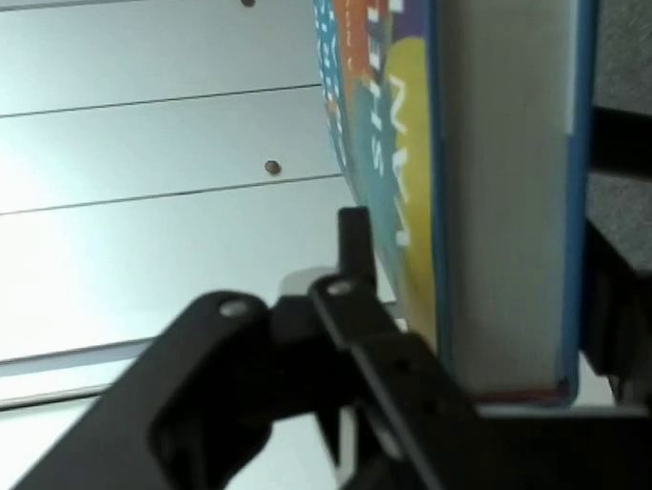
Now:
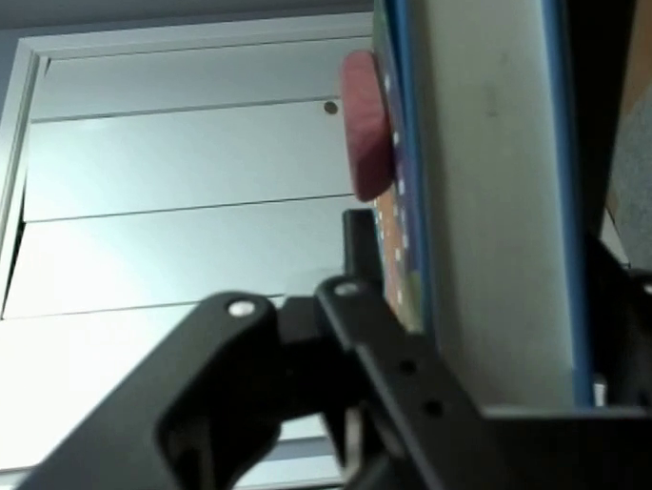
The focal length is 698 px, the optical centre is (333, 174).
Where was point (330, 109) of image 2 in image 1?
[247, 1]
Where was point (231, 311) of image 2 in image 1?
on the gripper
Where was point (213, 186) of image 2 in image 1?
[128, 82]
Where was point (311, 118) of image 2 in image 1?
[229, 11]
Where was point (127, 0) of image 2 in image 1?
out of view
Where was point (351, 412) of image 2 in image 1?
on the gripper
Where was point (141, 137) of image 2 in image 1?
[47, 32]
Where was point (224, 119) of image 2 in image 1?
[135, 13]
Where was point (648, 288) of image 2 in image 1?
on the gripper
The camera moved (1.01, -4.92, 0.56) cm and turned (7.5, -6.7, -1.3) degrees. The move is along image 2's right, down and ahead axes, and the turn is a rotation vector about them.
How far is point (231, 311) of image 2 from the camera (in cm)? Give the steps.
In image 1: it moves with the camera, so can't triangulate
Depth ≈ 11.6 cm
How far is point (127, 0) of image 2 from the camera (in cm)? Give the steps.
In image 1: out of view, so can't triangulate
Depth ≈ 280.7 cm
